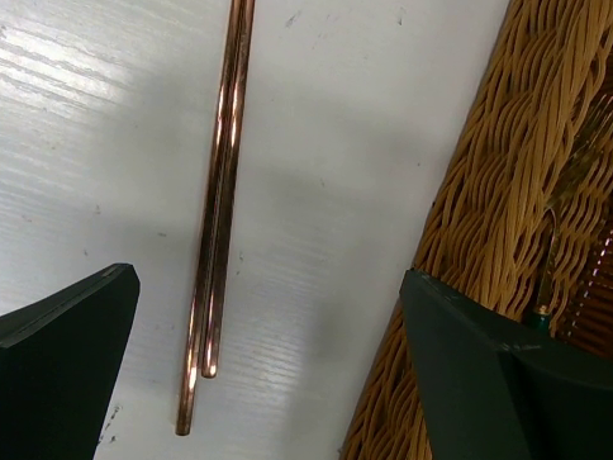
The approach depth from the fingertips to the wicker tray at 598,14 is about 0.087 metres.
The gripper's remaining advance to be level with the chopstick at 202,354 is 0.013 metres.
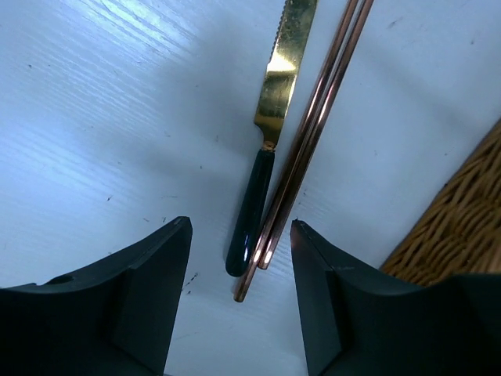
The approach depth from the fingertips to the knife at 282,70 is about 0.066 metres.
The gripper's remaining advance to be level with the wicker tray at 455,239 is 0.011 metres.
